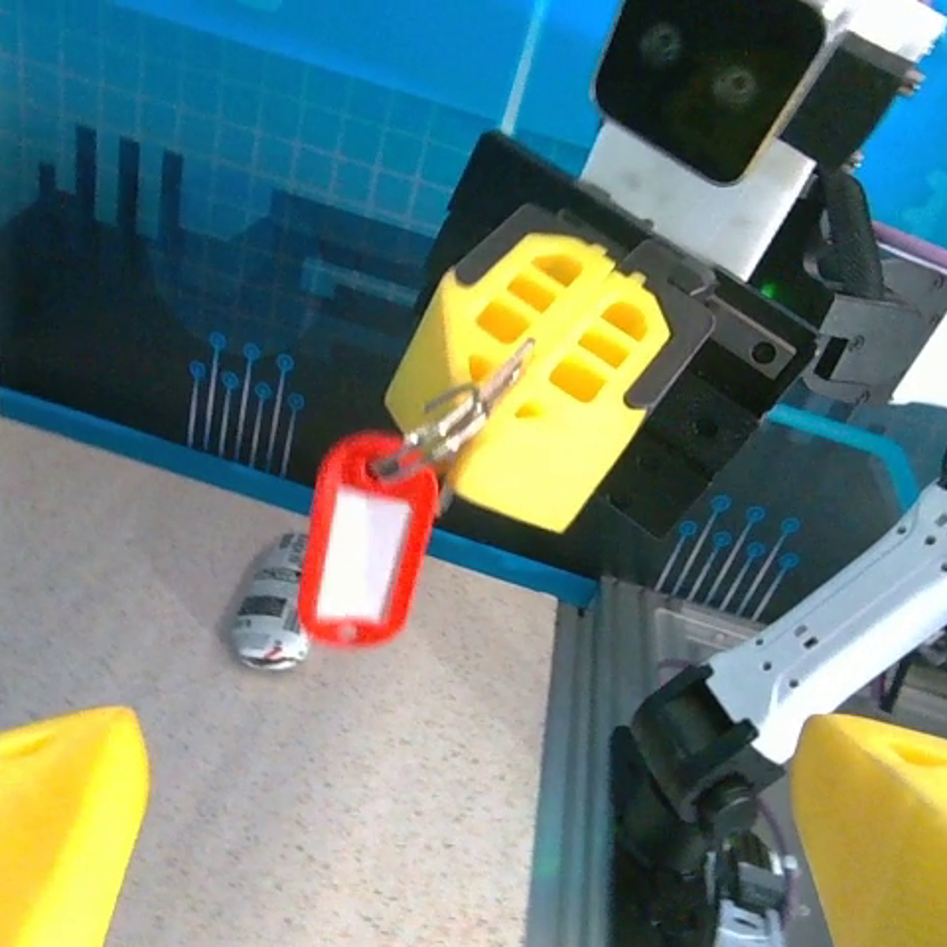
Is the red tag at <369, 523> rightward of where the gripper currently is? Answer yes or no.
no
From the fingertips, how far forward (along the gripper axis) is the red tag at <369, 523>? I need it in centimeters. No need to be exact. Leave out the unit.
6
